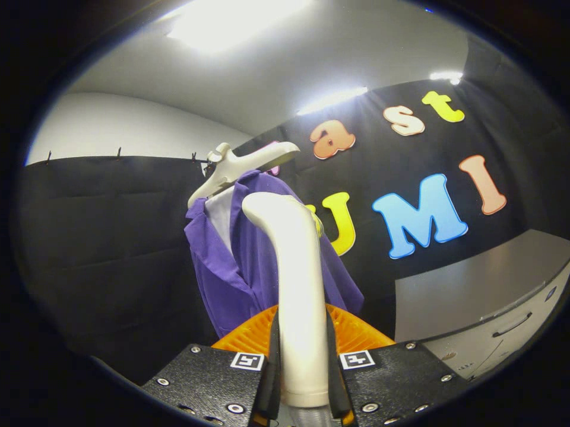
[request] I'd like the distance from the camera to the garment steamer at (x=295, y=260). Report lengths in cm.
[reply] ~12.8 cm.
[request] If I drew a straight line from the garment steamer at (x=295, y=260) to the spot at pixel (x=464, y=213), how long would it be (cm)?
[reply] ~81.1 cm.
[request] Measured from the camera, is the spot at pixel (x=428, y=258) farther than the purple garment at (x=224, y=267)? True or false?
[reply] True.
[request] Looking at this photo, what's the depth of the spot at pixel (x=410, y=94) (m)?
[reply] ~0.693 m.
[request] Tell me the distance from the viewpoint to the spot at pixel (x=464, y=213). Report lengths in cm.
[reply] ~52.9 cm.
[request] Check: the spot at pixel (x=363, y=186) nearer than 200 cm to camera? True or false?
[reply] True.
